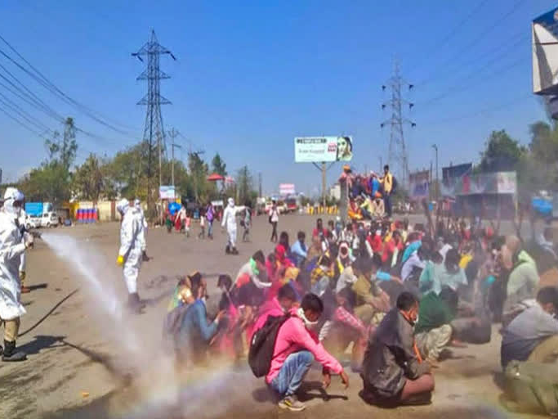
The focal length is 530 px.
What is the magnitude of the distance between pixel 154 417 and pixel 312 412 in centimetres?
151

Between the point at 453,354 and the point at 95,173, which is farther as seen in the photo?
the point at 95,173

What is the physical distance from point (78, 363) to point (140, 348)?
883 mm

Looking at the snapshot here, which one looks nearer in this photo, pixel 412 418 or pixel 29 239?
pixel 412 418

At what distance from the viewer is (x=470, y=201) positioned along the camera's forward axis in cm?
1479

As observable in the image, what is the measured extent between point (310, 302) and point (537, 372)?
2.19m

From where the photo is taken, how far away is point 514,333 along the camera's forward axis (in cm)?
547

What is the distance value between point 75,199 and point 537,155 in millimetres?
62440

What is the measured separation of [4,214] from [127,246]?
10.3ft

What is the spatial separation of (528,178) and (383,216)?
4803mm

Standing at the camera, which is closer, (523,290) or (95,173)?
(523,290)

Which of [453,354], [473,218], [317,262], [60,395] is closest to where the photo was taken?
[60,395]

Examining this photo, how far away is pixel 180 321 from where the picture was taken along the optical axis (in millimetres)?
6401

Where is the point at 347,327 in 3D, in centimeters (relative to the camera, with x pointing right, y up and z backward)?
(86, -148, -663)

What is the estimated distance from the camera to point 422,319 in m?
6.61

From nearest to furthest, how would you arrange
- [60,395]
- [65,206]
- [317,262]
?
[60,395], [317,262], [65,206]

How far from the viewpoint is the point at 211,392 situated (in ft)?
18.9

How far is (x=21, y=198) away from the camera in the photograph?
7.24 meters

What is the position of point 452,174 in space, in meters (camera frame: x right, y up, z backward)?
(5.30, 1.06, -16.13)

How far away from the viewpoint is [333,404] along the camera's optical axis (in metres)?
5.26

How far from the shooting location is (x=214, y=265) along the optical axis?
53.5ft

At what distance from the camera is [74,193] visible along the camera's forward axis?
233 feet

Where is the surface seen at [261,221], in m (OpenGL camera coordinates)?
(-1.60, -1.06, -47.52)
